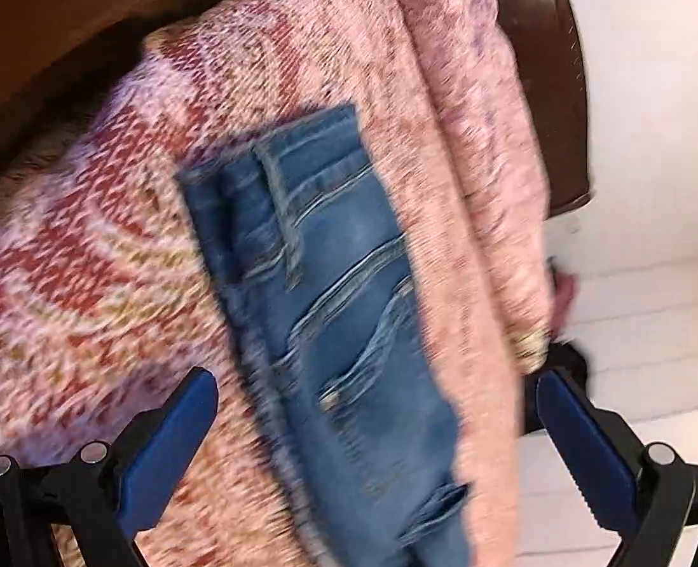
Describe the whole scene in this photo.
A pair of blue denim jeans lies on a patterned pink, red and cream fabric. Two dark gripper fingers with blue pads reach in from the lower left and lower right. Dark brown furniture shows at the top, and a pale tiled floor is visible on the right.

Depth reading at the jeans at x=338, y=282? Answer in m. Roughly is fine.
0.19

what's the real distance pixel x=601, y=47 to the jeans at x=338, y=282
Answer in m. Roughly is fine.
2.04

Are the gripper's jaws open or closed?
Open

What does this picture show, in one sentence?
A robot gripper is held over a pair of blue jeans lying on a patterned pinkish cloth.

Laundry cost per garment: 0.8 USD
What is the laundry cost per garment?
0.8 USD

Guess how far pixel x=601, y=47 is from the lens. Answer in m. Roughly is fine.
1.36

